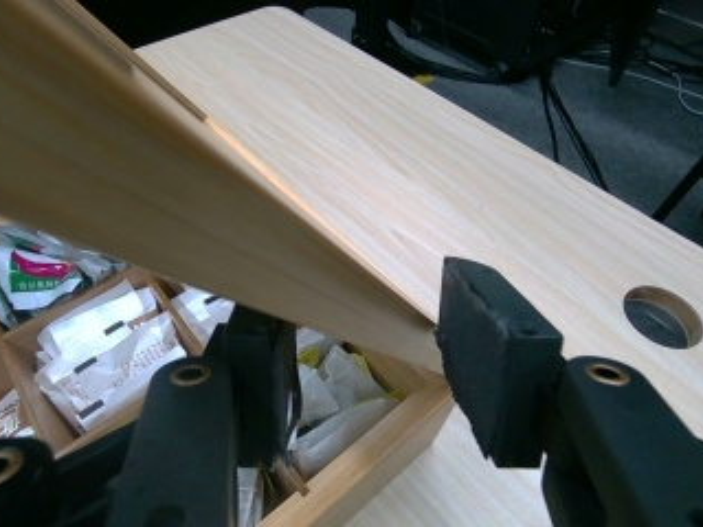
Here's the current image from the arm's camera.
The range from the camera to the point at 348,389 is 23.2 centimeters.
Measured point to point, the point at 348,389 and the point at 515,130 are 148.2 centimeters apart.
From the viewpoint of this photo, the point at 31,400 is 19.2 centimeters away.
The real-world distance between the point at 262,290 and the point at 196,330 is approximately 17.6 centimeters.
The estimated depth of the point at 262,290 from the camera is 6.6 centimeters.
